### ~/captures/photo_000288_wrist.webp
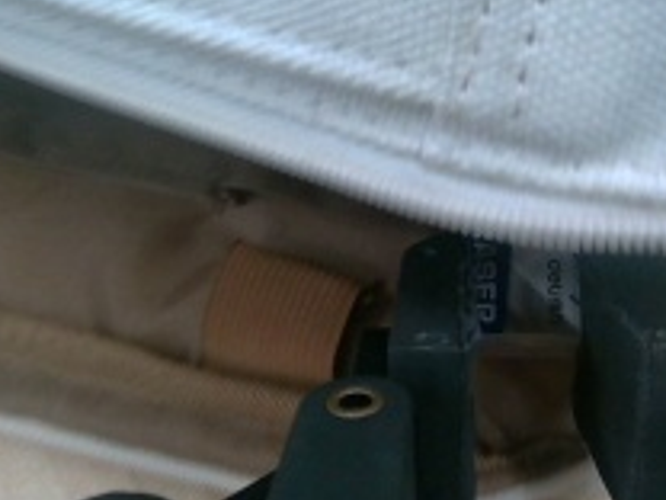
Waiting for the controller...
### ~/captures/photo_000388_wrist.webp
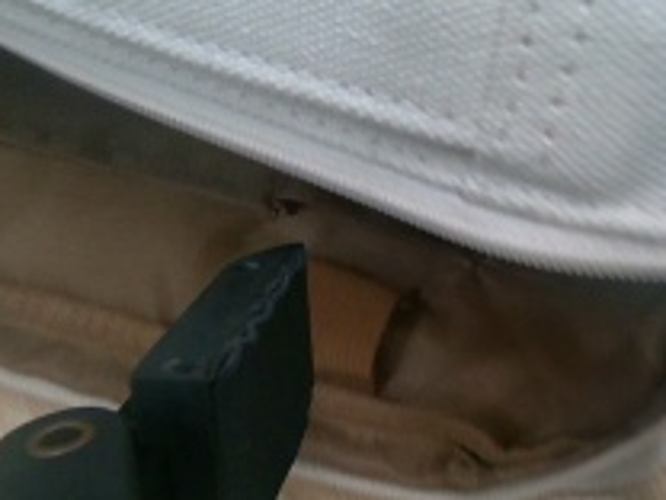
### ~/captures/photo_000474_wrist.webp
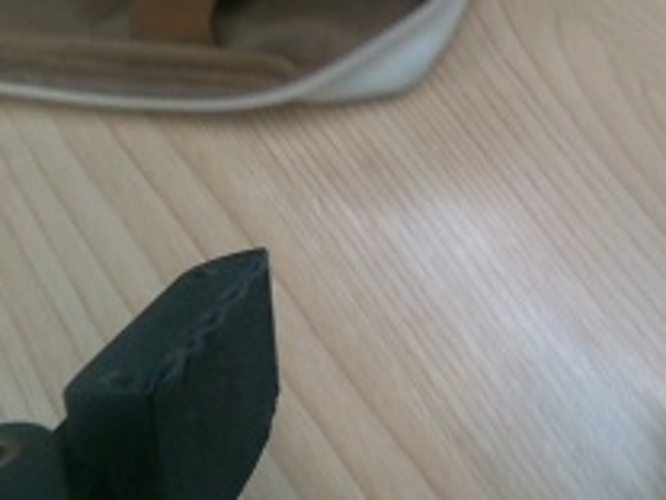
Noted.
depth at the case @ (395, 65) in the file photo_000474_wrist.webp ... 0.174 metres
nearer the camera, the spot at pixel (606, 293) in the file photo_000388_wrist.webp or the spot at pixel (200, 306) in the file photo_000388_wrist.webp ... The spot at pixel (200, 306) in the file photo_000388_wrist.webp
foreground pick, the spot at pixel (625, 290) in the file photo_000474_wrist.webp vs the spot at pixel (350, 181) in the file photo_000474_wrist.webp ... The spot at pixel (625, 290) in the file photo_000474_wrist.webp
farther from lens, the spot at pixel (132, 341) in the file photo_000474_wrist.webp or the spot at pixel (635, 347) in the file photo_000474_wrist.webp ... The spot at pixel (635, 347) in the file photo_000474_wrist.webp
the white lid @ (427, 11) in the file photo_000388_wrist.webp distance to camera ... 0.074 metres
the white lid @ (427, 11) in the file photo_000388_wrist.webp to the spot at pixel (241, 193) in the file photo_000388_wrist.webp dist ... 0.097 metres
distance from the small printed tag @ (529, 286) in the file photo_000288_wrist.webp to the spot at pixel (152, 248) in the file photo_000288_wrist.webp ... 0.083 metres
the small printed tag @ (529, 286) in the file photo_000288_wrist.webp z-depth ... 0.090 metres
